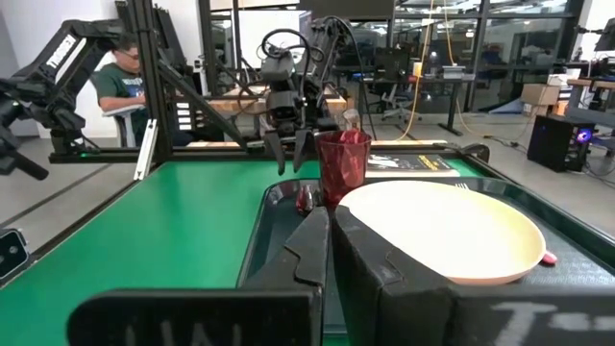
I'm trying to figure out if the point at <55, 142> or the point at <40, 324> is closer to the camera. Which?

point at <40, 324>

Of the point at <57, 146> and the point at <450, 60>, which is a longer way from the camera?

point at <450, 60>

For this image, determine the depth of the point at <558, 271>. [centimetres] Digits only.

36.2

Let me check the distance from the point at <40, 324> to the point at <558, 271>. [centimetres] Digits only.

55.4

Guess how far the point at <511, 90> is from the lens. [centimetres] Digits only.

462.9

